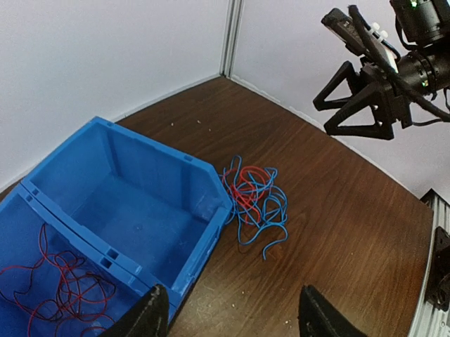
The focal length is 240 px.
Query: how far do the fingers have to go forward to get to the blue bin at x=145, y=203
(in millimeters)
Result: ~241 millimeters
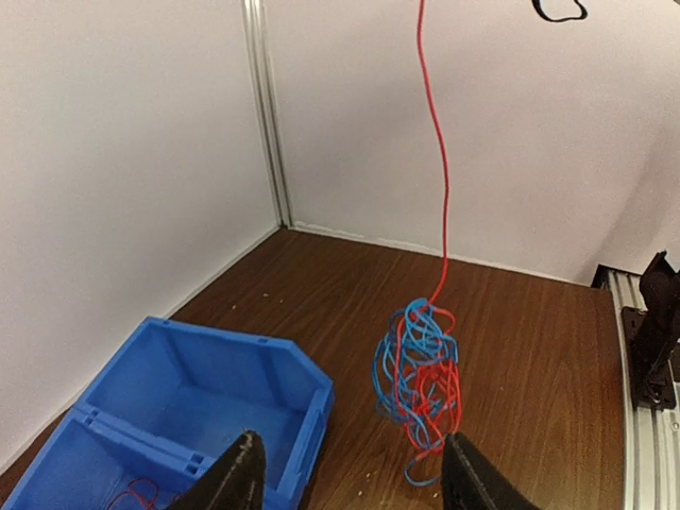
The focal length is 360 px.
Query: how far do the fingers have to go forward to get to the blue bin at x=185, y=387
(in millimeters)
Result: ~264 millimeters
